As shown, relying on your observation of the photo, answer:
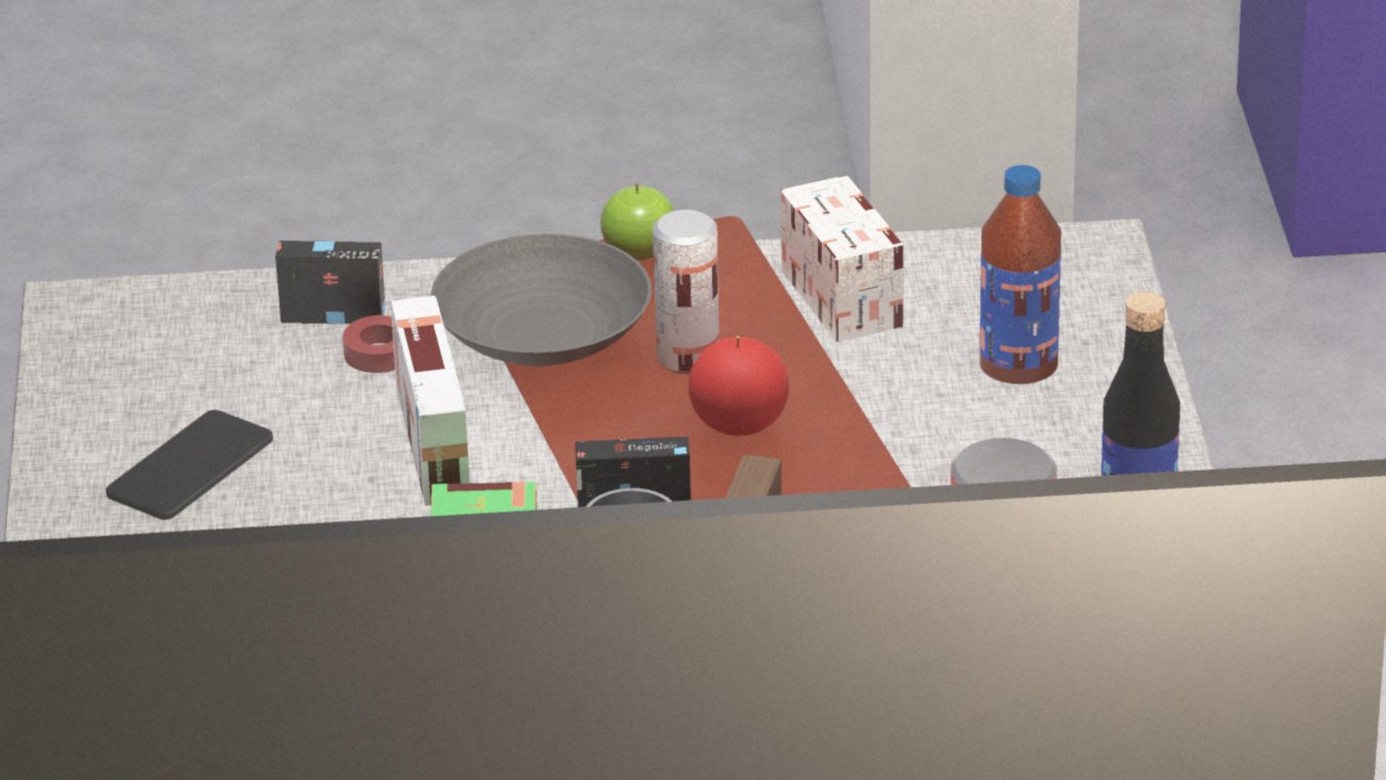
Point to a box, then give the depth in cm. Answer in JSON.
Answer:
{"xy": [330, 281], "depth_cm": 407.7}

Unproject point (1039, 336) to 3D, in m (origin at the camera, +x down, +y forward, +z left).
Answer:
(-0.045, 3.980, -0.288)

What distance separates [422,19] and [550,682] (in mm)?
3146

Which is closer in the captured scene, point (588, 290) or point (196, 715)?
point (196, 715)

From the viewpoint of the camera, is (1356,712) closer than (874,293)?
Yes

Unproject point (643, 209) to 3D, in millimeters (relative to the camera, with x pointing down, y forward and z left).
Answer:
(-156, 4138, 42)

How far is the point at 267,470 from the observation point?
12.859ft

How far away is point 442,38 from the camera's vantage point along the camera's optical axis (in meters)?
6.253

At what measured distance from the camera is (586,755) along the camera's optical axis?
3273 mm

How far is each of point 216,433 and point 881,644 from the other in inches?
35.15

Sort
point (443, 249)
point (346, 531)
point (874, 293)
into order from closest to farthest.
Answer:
1. point (346, 531)
2. point (874, 293)
3. point (443, 249)

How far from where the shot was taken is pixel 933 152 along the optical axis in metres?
5.737

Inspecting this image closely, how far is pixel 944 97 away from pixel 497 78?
0.723 m

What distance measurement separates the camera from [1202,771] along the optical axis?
3.321 meters

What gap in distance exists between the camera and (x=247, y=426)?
12.991ft

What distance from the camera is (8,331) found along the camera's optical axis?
568.5 cm

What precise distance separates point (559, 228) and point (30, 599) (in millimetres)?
2721

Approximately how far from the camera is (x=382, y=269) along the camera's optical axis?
4094 mm
